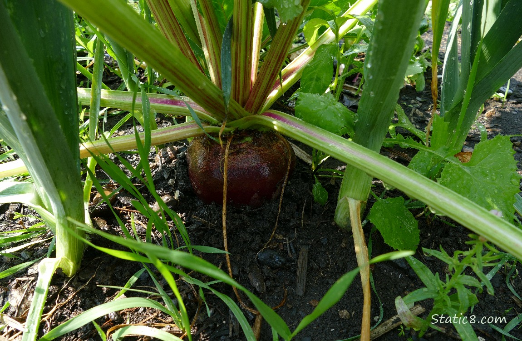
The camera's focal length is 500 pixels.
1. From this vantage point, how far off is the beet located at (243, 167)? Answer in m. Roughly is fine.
around 0.37 meters
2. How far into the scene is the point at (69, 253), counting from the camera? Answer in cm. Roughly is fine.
around 33 centimeters
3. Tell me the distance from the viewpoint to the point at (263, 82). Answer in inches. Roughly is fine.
around 15 inches
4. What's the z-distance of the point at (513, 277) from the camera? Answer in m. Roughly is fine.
around 0.34 meters
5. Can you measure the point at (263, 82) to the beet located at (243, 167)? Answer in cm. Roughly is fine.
around 6 centimeters
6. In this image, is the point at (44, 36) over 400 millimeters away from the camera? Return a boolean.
false
